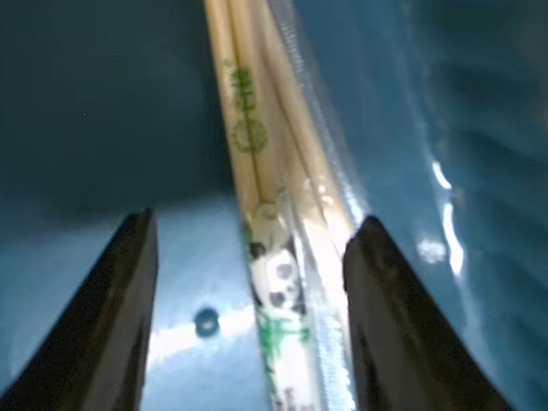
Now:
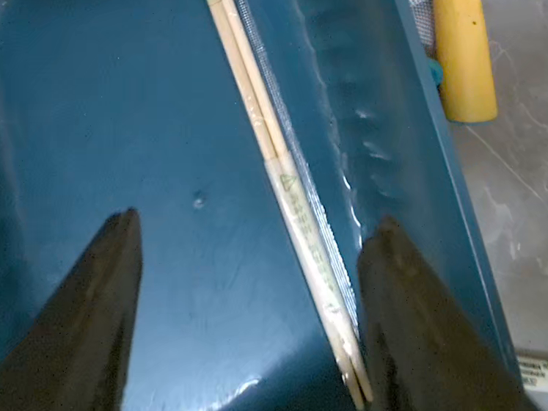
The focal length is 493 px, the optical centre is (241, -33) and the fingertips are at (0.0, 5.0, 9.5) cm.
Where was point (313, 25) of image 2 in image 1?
[427, 20]
